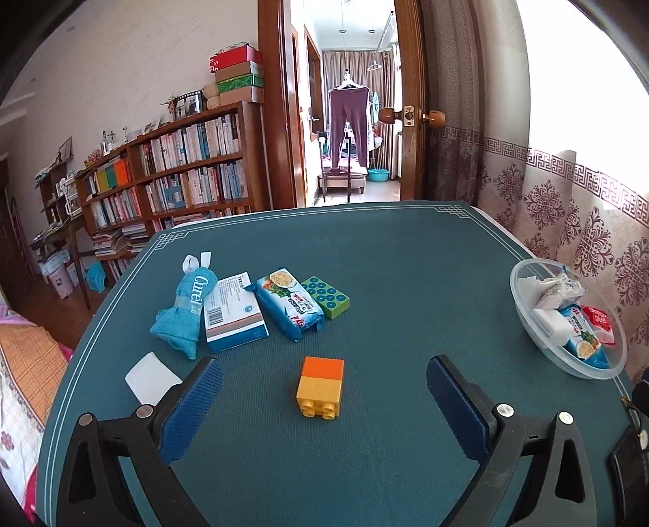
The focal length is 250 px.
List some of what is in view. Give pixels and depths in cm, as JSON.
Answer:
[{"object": "table mat", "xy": [406, 284], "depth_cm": 31.4}, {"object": "blue rolled towel", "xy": [187, 308], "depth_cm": 23.2}, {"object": "white card", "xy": [152, 377], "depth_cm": 17.7}, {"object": "blue snack pack", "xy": [290, 306], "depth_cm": 25.4}, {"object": "green brick", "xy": [329, 296], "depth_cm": 28.1}, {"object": "bookshelf", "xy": [183, 174], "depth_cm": 111.7}]

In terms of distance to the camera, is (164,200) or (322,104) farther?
(322,104)

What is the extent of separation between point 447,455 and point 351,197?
3307mm

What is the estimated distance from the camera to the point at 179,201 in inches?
48.75

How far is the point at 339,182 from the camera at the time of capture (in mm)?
3133

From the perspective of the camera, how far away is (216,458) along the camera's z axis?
0.151 m

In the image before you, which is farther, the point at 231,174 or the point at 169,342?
the point at 231,174

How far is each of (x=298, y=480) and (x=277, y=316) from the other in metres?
0.161

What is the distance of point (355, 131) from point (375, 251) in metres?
2.387

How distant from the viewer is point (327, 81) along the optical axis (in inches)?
130.41

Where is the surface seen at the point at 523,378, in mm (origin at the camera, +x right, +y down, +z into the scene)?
(202, 96, 182)

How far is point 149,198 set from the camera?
122.9 cm

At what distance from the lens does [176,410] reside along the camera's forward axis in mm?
66

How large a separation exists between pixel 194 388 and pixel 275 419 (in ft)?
0.408

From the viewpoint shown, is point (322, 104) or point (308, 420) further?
point (322, 104)

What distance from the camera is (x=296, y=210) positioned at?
52.2 cm

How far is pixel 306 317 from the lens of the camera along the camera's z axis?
24.9 centimetres

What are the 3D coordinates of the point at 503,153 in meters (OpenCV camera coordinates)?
(0.562, -0.418, 0.564)
